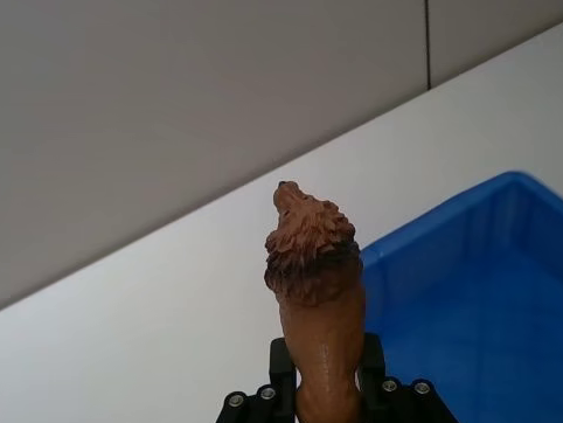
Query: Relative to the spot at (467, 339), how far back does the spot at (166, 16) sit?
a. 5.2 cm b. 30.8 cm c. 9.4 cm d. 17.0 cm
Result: a. 5.2 cm
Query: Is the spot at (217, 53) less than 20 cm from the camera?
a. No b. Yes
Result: a. No
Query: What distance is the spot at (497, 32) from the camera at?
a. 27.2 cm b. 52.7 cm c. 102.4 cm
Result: b. 52.7 cm
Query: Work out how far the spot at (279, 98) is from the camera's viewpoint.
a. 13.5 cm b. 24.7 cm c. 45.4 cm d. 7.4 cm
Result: c. 45.4 cm
